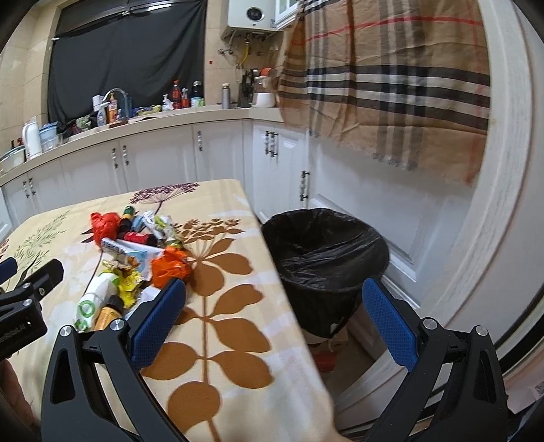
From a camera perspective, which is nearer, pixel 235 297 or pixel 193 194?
pixel 235 297

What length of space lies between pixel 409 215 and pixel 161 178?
1.204m

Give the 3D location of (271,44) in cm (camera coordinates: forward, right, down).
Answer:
(131.3, -0.7, -143.7)

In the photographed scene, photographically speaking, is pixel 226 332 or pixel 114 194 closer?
pixel 226 332

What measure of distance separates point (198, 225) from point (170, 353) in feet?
0.702

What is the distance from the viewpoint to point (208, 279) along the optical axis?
0.751ft

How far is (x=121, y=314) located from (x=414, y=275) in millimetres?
553

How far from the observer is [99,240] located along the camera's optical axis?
0.247 metres

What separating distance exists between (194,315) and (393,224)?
0.466 m

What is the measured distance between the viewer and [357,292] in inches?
12.23

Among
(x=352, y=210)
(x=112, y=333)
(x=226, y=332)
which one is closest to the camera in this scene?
(x=112, y=333)

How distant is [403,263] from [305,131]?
54.0 cm

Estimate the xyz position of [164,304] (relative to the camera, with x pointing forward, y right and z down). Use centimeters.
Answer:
(8.5, -5.0, 3.9)

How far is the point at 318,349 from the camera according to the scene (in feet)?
1.615

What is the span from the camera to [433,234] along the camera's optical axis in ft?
1.174

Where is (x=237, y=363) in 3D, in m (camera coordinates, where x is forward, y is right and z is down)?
(0.144, -0.028, 0.115)

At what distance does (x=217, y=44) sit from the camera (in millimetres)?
1242

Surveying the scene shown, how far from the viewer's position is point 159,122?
3.103 ft

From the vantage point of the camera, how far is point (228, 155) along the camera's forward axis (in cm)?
122.2

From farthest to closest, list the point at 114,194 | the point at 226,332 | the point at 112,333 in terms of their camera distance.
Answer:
the point at 114,194, the point at 226,332, the point at 112,333

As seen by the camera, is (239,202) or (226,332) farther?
(239,202)

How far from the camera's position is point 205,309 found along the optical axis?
19.2cm

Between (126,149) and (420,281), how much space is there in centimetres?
138.1
